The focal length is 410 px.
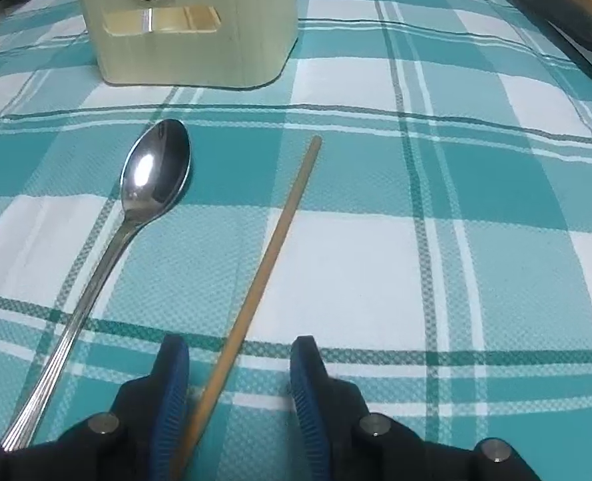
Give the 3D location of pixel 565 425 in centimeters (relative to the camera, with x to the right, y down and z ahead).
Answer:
(12.2, 7.9, 13.8)

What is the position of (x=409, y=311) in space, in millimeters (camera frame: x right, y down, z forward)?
(51, 31, 176)

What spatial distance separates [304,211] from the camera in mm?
212

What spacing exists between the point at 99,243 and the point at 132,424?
148mm

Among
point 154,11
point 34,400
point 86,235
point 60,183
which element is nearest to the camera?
point 34,400

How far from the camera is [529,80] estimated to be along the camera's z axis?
12.41 inches

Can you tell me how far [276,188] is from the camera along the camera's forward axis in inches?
8.79

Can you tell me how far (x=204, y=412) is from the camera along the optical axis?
14.5cm

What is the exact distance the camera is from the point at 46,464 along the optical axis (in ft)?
0.19

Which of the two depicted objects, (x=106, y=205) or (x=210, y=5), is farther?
(x=210, y=5)

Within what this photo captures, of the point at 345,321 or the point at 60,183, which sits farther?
the point at 60,183

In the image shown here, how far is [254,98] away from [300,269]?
15.3cm

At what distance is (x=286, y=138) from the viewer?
0.25 m

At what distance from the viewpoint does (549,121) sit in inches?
10.85

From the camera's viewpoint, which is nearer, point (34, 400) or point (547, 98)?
point (34, 400)

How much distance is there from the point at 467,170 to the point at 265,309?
0.497ft

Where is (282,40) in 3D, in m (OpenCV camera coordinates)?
(-0.007, -0.157, 0.295)

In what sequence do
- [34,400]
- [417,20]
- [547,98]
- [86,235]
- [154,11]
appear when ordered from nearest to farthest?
1. [34,400]
2. [86,235]
3. [154,11]
4. [547,98]
5. [417,20]

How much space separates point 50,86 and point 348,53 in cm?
27.5

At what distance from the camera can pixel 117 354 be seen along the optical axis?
159mm

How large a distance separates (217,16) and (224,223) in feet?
0.51

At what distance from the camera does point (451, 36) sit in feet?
1.20

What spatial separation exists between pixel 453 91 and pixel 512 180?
0.10m
